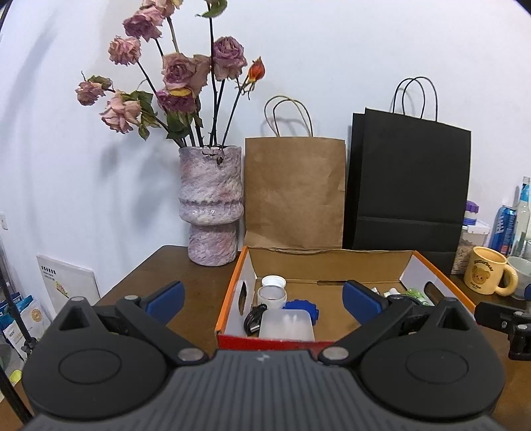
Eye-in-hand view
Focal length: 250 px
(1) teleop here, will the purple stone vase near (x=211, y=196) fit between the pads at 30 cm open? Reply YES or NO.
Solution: YES
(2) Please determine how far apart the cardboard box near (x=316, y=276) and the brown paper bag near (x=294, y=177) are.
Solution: 19.8 cm
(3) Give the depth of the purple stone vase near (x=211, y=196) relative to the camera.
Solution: 44.9 cm
